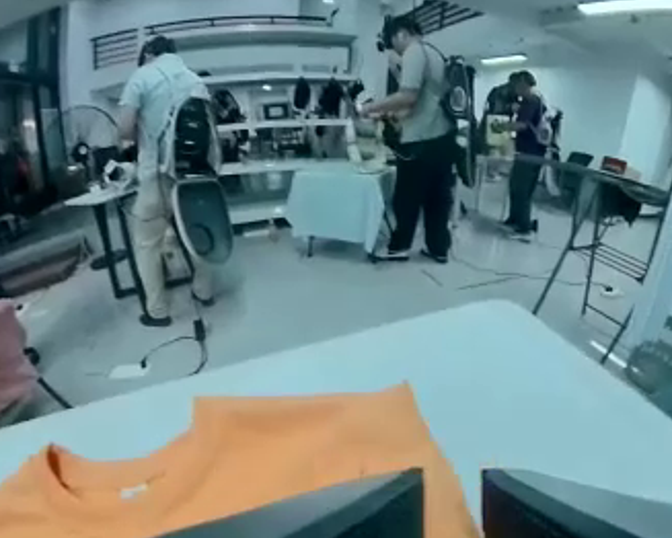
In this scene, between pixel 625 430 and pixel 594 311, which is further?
pixel 594 311

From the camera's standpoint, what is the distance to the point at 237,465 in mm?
179

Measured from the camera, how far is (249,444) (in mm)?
192

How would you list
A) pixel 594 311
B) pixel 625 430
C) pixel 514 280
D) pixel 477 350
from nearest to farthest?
pixel 625 430 < pixel 477 350 < pixel 594 311 < pixel 514 280

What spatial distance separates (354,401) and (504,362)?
0.490 ft

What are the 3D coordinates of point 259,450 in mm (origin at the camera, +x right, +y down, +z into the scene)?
(-55, 112, 186)

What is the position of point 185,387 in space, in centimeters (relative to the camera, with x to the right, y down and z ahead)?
(-13.7, 9.8, 27.0)

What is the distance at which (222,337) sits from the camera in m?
1.685

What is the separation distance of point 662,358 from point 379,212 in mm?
1876

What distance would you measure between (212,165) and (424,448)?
5.981 ft

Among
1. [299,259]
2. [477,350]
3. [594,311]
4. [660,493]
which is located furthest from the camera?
[299,259]

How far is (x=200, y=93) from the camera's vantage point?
1.558m

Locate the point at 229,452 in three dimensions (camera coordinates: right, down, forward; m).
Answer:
(-0.077, 0.114, 0.189)

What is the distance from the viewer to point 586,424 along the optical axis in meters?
0.166

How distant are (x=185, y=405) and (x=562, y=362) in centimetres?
34.0

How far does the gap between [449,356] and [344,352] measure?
0.326 ft

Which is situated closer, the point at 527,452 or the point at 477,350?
the point at 527,452

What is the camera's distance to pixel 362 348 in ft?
0.958

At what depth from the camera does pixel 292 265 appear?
2.413 metres

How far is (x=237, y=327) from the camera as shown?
175.8 centimetres

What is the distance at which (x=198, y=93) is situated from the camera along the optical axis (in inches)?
61.01

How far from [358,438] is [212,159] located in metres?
1.796

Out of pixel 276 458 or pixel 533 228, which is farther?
pixel 533 228
